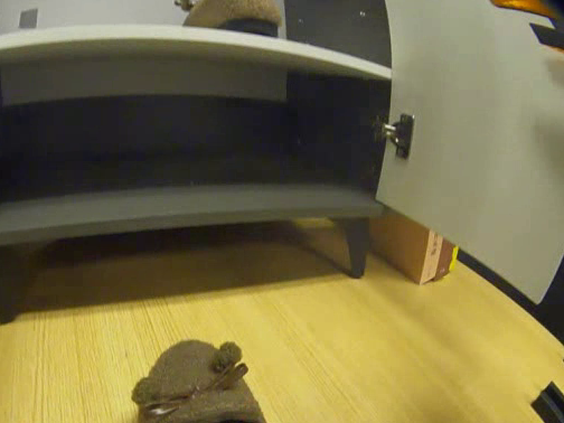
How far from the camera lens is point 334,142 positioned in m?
0.561

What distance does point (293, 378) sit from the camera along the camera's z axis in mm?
316

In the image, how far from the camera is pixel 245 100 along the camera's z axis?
1.972 ft

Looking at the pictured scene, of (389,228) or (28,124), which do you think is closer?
(28,124)

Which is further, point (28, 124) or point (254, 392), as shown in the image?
point (28, 124)

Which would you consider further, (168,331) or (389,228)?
(389,228)

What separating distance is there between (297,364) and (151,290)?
20.6cm

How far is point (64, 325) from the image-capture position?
0.314 metres

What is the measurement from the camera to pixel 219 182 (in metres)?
0.442

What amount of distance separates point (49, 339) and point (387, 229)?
0.525 m

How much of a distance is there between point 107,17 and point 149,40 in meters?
0.335

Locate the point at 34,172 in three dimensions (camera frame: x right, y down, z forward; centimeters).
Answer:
(-33.3, -7.8, 41.1)

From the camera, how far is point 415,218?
0.414 meters

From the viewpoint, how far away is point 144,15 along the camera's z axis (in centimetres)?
47.5

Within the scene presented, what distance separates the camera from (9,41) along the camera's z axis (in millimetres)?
206

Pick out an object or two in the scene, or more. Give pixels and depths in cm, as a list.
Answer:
- small cardboard box [415,251]: 54.2 cm
- shoe cabinet [181,206]: 35.6 cm
- wooden floor [370,366]: 35.4 cm

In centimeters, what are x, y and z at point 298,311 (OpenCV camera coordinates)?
(2.4, 13.4, 42.3)

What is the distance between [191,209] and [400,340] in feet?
0.996
